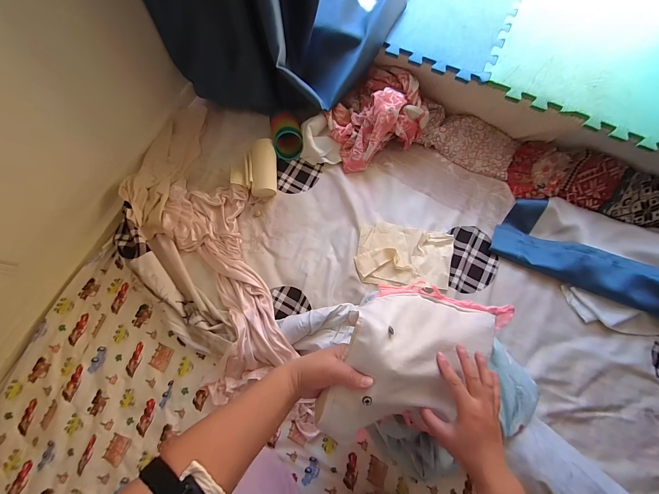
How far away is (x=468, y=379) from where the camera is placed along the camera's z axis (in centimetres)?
39.6

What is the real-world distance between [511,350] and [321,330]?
1.591 feet

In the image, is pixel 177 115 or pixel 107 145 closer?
pixel 107 145

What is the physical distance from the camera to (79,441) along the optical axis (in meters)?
0.636

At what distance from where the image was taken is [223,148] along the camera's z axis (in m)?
0.873

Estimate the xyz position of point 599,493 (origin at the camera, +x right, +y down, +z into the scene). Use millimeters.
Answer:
(558, 511, 577)

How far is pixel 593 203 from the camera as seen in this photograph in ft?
2.623

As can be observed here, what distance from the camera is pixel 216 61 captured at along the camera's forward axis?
724 mm

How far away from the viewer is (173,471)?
0.273 metres

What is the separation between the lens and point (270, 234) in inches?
31.53

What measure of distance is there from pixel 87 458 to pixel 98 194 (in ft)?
2.108

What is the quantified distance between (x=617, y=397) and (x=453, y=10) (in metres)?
1.102

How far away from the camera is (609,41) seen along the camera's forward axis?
0.754 metres

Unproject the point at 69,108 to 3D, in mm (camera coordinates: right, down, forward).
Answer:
(-648, -344, 695)

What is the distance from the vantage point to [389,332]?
381mm

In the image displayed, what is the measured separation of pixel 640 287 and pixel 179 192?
1242 mm

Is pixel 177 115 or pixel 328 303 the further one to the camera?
pixel 177 115

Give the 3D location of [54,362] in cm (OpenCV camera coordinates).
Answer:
(-67.4, 28.4, 68.4)

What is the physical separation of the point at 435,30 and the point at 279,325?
0.873 m

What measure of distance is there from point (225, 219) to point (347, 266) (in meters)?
0.361
